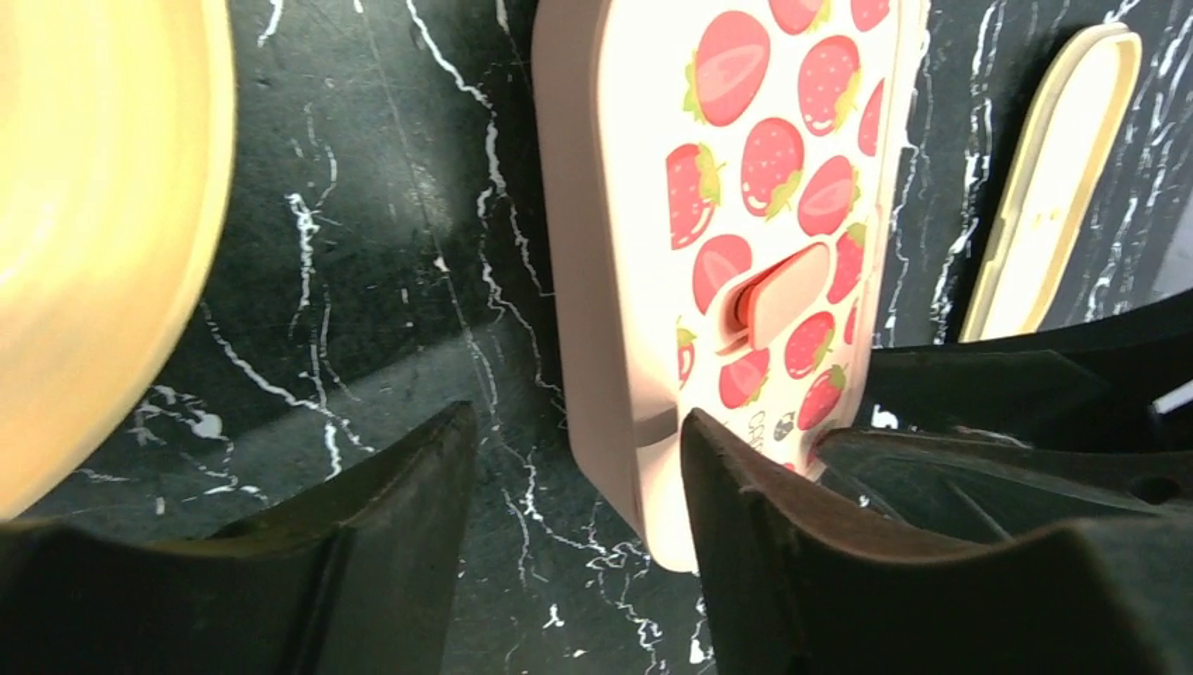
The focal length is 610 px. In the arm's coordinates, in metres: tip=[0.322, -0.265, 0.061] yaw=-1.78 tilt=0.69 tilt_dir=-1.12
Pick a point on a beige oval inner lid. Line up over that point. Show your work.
Beige oval inner lid: pixel (117, 83)
Going straight down, the gripper lands at: (496, 345)
Offset right in the picture ≈ -0.072 m
Offset up in the picture ≈ 0.077 m
Picture right, in the arm's axes = (cos(yaw), sin(yaw)) = (cos(-1.78), sin(-1.78)) = (-0.208, -0.978)
Picture up, in the arm's axes = (-sin(yaw), cos(yaw)) = (0.978, -0.208)
Move = offset right · picture right + offset up · picture up = -0.072 · (-0.208, -0.978) + 0.077 · (0.978, -0.208) = (0.090, 0.054) m
Goal = tip + move = (0.322, -0.265) + (0.090, 0.054) = (0.412, -0.211) m
Distance to move = √(0.090² + 0.054²) = 0.105 m
Lined up already (within 0.02 m)? 0.105 ≥ 0.02, so no
